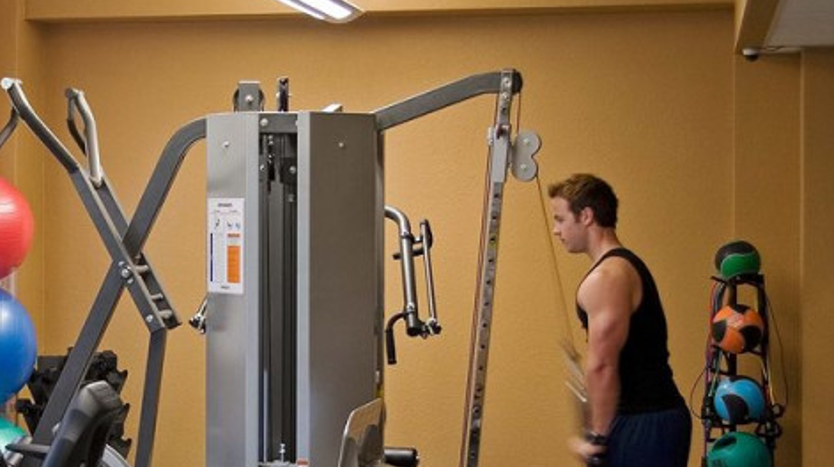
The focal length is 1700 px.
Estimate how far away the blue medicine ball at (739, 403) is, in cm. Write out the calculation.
Edges: (712, 400), (767, 400)
True span ≈ 22.6 cm
Span in the image = 767 - 712 = 55 px
Depth = focal length × true span / span in the image = 1700 × 22.6 / 55 = 698.5 cm
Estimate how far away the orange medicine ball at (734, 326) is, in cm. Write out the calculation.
Edges: (711, 329), (764, 329)
True span ≈ 21.8 cm
Span in the image = 764 - 711 = 53 px
Depth = focal length × true span / span in the image = 1700 × 21.8 / 53 = 699.2 cm
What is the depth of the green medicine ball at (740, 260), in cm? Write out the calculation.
Edges: (713, 260), (761, 260)
True span ≈ 20.6 cm
Span in the image = 761 - 713 = 48 px
Depth = focal length × true span / span in the image = 1700 × 20.6 / 48 = 729.6 cm
